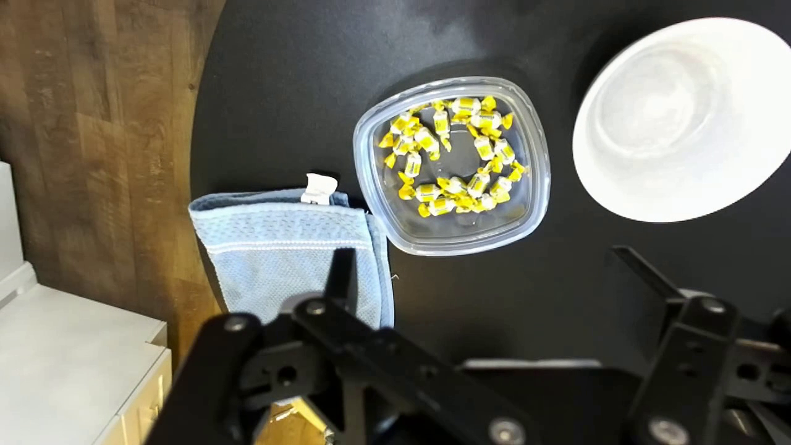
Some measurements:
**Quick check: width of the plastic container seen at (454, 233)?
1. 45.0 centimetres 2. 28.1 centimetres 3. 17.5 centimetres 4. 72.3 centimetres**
3.

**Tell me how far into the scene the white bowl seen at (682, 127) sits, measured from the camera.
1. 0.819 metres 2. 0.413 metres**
2.

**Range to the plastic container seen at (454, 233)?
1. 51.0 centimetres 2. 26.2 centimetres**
1.

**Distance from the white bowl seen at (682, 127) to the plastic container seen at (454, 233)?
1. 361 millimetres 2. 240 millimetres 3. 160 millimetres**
2.

